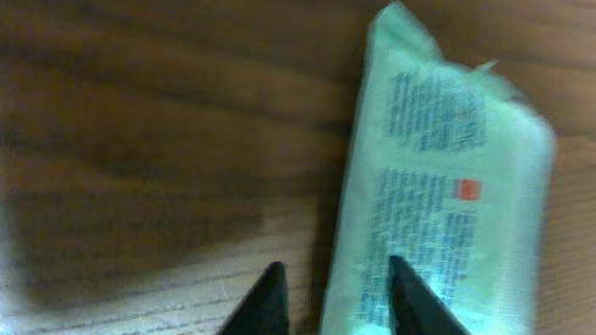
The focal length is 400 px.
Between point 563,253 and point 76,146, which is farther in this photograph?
point 563,253

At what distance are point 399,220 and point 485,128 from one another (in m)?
0.04

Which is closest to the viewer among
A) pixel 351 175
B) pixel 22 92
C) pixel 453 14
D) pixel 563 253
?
pixel 22 92

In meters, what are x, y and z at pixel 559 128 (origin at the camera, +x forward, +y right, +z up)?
(0.172, 0.120, 0.018)

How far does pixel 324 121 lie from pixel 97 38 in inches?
2.46

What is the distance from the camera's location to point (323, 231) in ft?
0.41

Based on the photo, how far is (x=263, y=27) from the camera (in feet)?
0.35

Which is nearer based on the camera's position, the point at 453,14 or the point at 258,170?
the point at 258,170

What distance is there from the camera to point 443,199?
104mm

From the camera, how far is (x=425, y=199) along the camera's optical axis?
0.10 meters

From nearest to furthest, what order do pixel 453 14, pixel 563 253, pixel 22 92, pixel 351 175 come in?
pixel 22 92 → pixel 351 175 → pixel 453 14 → pixel 563 253

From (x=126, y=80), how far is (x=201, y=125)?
0.066 feet

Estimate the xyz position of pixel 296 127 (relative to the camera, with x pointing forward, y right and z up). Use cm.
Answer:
(11.6, 0.0, 1.2)

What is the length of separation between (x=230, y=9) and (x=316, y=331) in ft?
0.33

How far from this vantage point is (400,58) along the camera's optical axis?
0.358 feet

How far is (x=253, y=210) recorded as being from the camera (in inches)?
4.50

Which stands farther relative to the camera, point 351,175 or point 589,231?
point 589,231

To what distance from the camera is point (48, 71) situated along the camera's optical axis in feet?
0.29

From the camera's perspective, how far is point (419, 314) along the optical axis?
70 mm

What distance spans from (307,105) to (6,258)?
8.0cm

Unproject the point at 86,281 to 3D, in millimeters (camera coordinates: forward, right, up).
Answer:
(99, -50, -27)

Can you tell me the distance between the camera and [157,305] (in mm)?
107
